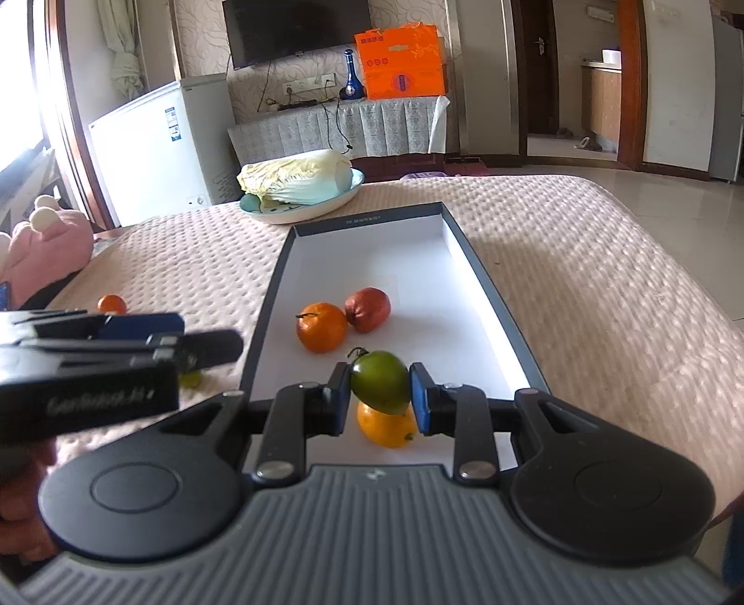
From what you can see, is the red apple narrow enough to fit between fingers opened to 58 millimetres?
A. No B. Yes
B
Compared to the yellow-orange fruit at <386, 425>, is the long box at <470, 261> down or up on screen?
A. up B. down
A
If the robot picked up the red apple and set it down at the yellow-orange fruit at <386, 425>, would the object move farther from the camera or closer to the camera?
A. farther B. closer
B
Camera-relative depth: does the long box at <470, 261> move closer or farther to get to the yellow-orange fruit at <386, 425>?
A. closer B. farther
A
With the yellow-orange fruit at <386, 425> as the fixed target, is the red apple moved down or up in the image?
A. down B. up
A
